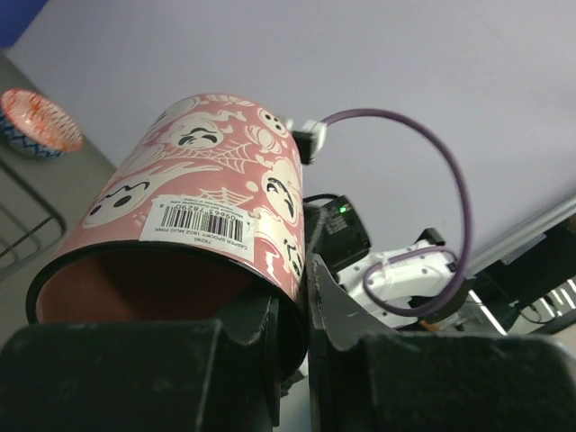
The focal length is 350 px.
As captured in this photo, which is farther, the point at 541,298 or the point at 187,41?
the point at 541,298

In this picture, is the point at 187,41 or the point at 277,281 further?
the point at 187,41

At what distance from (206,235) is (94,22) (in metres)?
0.772

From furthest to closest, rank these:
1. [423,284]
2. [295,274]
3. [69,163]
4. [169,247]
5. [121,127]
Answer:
[121,127] → [69,163] → [423,284] → [295,274] → [169,247]

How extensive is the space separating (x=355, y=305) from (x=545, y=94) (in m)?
0.824

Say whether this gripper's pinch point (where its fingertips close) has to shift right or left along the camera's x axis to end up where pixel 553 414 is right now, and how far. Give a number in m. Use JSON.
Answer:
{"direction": "right", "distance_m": 0.020}

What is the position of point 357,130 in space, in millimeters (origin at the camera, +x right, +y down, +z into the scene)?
(136, -178, 732)

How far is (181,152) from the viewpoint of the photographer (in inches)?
4.58

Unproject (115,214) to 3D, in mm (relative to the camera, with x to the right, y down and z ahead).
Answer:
(-47, -1, 93)

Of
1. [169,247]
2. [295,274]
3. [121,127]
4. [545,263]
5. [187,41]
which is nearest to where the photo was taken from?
[169,247]

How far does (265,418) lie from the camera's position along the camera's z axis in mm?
66

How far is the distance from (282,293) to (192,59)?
0.696 metres

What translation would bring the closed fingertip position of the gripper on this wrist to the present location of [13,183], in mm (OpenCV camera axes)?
(-396, -67, 343)

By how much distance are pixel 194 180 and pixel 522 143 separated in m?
0.822

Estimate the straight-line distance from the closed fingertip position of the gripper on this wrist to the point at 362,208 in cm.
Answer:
66.7

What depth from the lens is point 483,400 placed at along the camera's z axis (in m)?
0.029

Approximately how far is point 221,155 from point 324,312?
0.064 m

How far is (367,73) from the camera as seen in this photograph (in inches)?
27.06

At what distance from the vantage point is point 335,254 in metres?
0.309

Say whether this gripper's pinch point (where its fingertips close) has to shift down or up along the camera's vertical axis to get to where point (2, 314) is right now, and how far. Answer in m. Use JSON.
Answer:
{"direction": "down", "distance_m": 0.087}

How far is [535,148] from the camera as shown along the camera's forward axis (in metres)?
0.735

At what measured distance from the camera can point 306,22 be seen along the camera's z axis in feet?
2.154

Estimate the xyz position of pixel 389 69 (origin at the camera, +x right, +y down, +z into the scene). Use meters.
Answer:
(0.189, -0.288, 0.685)

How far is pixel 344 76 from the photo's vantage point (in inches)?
27.16

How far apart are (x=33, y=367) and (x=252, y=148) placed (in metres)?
0.105

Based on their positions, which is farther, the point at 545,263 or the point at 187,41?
the point at 545,263

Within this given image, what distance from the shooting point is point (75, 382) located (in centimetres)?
3.1
